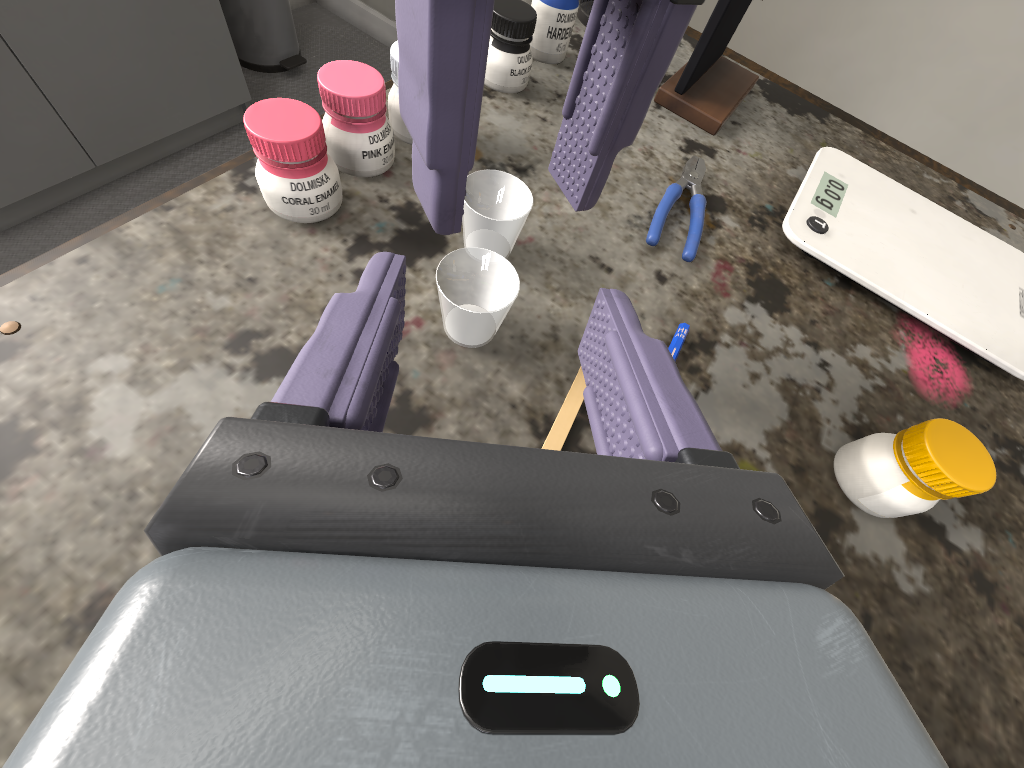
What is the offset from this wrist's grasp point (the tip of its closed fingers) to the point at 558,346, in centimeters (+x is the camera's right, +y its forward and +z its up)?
(3.3, 11.2, -0.4)

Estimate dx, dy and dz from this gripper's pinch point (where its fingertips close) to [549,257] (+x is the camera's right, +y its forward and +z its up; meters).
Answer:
(0.031, 0.145, 0.061)

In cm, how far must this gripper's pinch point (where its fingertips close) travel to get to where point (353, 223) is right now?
17.7

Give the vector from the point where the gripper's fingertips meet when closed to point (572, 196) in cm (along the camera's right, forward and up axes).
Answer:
(3.0, 3.0, 5.3)

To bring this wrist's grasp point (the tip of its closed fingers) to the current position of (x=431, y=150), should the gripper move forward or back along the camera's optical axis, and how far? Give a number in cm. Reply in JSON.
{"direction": "back", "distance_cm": 2.3}

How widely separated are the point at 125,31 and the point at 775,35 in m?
1.663

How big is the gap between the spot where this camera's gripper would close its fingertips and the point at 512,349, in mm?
104

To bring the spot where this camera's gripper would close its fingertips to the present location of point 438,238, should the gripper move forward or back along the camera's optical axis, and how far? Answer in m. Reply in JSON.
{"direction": "forward", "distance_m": 0.133}

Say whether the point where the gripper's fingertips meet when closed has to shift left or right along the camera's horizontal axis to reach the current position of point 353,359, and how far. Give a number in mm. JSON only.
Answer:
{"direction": "left", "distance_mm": 31}

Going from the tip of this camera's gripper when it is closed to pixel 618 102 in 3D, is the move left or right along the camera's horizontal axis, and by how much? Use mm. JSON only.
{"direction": "right", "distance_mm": 40}

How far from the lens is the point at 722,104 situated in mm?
416

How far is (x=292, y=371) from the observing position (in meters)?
0.087

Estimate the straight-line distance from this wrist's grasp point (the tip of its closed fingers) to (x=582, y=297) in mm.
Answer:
147

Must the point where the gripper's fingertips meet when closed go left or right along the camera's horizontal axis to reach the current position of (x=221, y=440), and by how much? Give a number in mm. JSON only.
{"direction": "left", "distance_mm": 37}

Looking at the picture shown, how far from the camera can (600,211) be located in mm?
329

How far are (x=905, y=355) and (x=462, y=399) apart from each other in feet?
1.105

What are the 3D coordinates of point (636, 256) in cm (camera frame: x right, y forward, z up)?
(9.2, 31.3, 9.4)

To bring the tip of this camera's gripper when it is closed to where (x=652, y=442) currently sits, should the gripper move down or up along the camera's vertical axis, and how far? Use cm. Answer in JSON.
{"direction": "down", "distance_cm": 4.0}

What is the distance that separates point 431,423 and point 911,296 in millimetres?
374

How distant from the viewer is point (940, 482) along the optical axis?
0.691 ft
